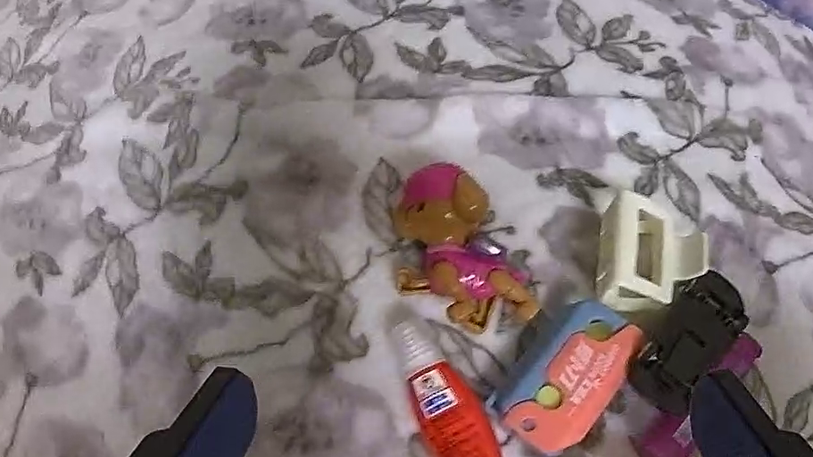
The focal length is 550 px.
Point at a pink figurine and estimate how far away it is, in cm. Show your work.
Position in the image: (439, 213)
Edges: (409, 176), (485, 327)
Size in the image = sqrt((485 - 409)**2 + (327 - 176)**2) = 169 px
True size ~ 7.6 cm
Depth = focal length * true size / size in the image = 550 * 7.6 / 169 = 24.7 cm
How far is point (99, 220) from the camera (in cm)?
25.4
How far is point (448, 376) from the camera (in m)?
0.219
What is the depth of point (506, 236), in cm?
27.2
